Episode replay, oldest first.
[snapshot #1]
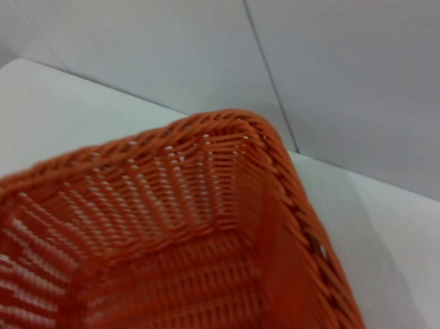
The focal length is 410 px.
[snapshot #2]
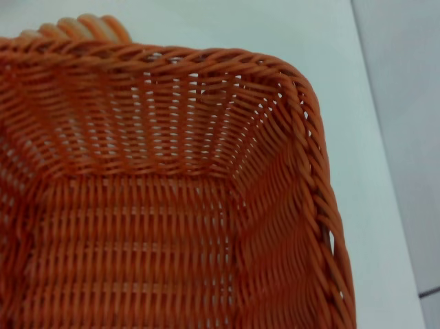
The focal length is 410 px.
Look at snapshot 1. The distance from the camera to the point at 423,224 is 12.1 inches.
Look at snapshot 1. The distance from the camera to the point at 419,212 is 12.3 inches.
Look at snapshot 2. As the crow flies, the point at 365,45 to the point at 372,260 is 10.8 inches.
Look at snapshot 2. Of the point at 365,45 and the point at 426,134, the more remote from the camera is the point at 365,45.
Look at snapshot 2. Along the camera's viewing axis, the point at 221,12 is 17.9 inches out.
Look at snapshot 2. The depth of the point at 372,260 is 14.1 inches.
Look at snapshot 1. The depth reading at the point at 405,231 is 12.1 inches.
